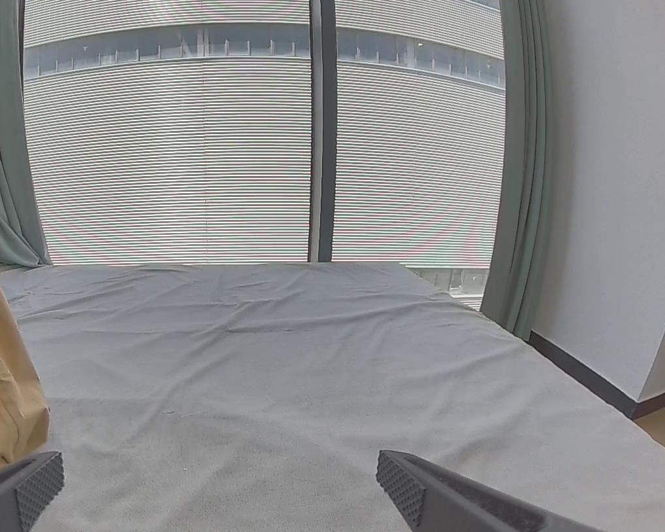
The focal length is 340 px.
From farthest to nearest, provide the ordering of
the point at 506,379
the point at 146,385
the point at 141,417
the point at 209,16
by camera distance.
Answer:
the point at 209,16 > the point at 506,379 > the point at 146,385 > the point at 141,417

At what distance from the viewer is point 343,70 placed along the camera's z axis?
142.0 centimetres

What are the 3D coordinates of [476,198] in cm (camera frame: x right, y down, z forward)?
(73.7, -33.4, 173.4)

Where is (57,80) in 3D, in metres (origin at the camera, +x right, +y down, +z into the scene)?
(-1.153, -0.884, 1.069)

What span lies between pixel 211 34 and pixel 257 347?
54.83 inches

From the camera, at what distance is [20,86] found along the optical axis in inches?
36.35

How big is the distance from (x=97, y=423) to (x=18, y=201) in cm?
127.7

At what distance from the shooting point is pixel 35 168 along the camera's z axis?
1.103m

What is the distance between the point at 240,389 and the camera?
1.847ft

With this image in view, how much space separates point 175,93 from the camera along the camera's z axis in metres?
1.291

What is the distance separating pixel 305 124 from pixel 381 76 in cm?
41.2

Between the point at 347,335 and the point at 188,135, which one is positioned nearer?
the point at 347,335

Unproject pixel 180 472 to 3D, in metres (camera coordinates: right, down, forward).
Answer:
(-0.180, 0.269, 0.359)

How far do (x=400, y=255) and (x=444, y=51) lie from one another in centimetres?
100.9

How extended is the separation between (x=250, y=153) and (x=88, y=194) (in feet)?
2.531

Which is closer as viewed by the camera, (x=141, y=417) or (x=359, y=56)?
(x=141, y=417)

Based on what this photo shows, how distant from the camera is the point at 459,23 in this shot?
1.530 meters

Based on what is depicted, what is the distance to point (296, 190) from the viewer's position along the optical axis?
159.0 centimetres

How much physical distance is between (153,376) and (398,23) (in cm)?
174.5

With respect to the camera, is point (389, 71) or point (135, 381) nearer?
point (135, 381)

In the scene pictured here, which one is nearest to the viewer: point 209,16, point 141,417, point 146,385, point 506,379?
point 141,417

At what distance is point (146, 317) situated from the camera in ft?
2.601

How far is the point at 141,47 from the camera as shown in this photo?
118.9 centimetres
